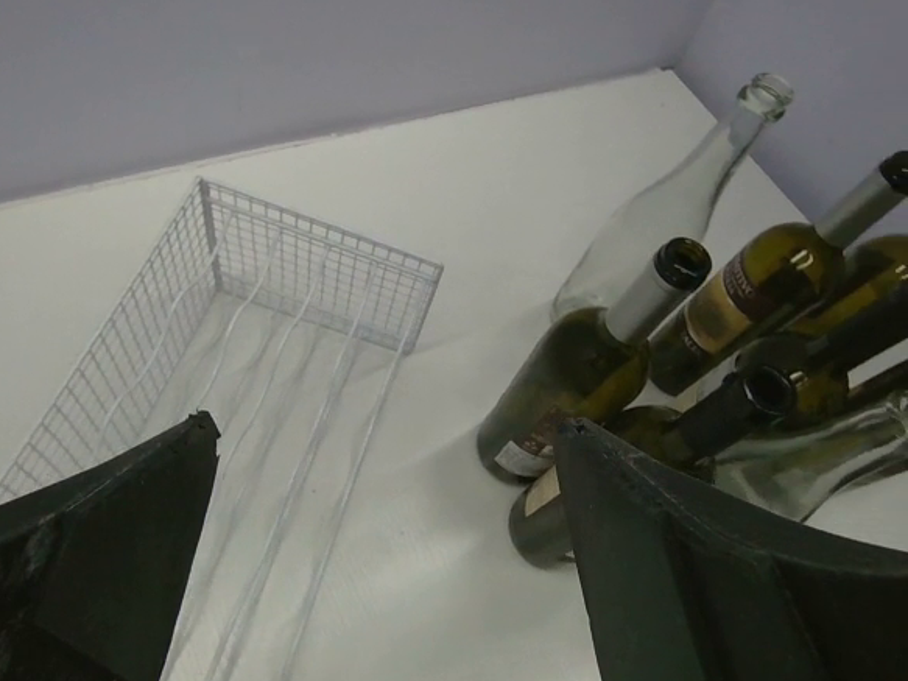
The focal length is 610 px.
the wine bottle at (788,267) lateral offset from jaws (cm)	right 30
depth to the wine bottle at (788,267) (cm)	47
